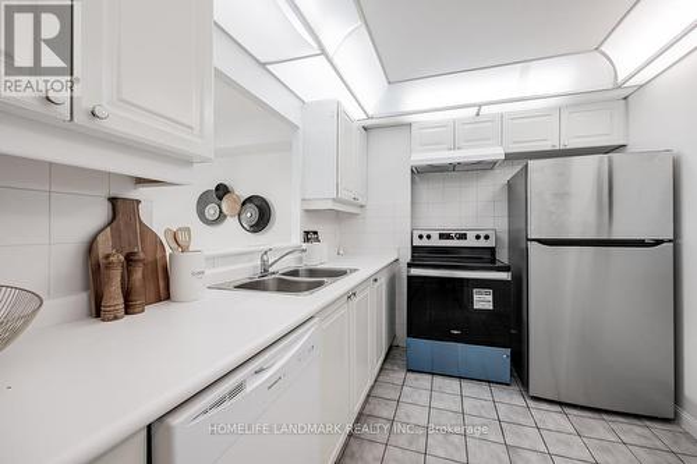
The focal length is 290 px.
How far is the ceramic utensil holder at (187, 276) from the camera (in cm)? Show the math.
Endpoints: (187, 251), (187, 301)
Actual size ≈ 19.6 cm
Size in pixels = 301 - 251 = 50 px
Depth = focal length · actual size / size in pixels = 290 · 19.6 / 50 = 113.7 cm
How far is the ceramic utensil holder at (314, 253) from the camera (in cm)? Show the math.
Endpoints: (303, 253), (326, 253)
Actual size ≈ 17.8 cm
Size in pixels = 326 - 303 = 23 px
Depth = focal length · actual size / size in pixels = 290 · 17.8 / 23 = 224.4 cm
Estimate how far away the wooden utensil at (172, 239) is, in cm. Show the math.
Endpoints: (168, 227), (175, 251)
Actual size ≈ 10.1 cm
Size in pixels = √((175 - 168)² + (251 - 227)²) = 25 px
Depth = focal length · actual size / size in pixels = 290 · 10.1 / 25 = 117.2 cm
